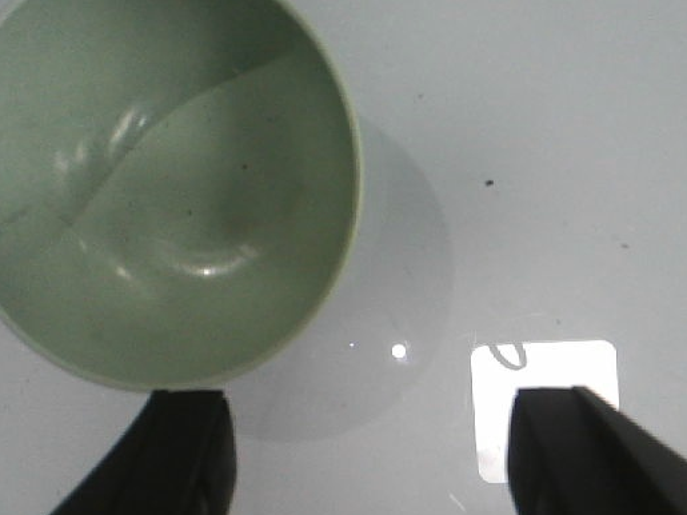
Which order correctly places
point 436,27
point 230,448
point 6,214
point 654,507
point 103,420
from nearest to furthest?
point 654,507 < point 230,448 < point 6,214 < point 436,27 < point 103,420

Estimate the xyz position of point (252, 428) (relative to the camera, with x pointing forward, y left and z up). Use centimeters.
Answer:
(27.4, 3.8, -7.1)

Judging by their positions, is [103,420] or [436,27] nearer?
[436,27]

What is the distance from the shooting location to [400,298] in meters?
0.264

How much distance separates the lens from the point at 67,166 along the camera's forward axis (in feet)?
0.856

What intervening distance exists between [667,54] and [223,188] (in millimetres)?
179

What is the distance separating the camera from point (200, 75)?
260 mm

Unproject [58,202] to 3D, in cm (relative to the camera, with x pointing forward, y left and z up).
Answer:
(25.7, 11.0, 2.1)

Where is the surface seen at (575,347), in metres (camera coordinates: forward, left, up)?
(0.257, -0.091, -0.035)

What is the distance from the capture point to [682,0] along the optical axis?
246 millimetres

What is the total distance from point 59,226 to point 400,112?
0.456 ft

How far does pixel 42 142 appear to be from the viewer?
9.79 inches

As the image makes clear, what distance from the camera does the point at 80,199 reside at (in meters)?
0.266

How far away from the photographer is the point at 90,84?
0.251 meters

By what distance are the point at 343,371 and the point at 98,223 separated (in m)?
0.116

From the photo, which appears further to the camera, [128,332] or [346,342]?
[346,342]

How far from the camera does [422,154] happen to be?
26.0cm

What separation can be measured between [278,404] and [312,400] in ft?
0.048

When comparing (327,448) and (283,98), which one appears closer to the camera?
(283,98)

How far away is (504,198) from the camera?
257mm

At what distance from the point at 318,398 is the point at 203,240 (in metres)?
0.080

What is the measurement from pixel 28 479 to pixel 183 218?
0.131m

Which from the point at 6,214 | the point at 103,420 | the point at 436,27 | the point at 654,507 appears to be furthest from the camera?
the point at 103,420
